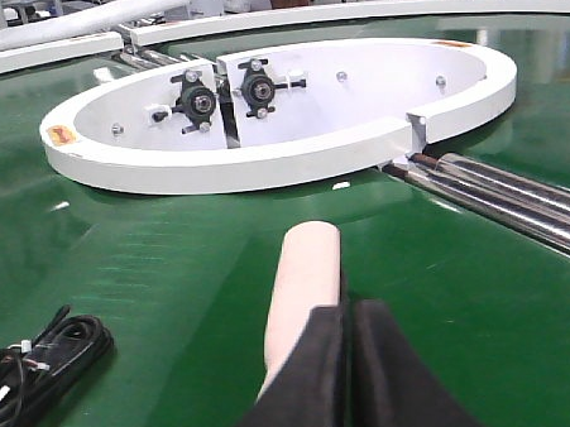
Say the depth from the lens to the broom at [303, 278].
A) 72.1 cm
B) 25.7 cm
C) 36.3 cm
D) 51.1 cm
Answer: C) 36.3 cm
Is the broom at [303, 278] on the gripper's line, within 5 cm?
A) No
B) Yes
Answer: A) No
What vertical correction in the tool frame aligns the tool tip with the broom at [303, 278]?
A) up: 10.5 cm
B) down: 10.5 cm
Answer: B) down: 10.5 cm
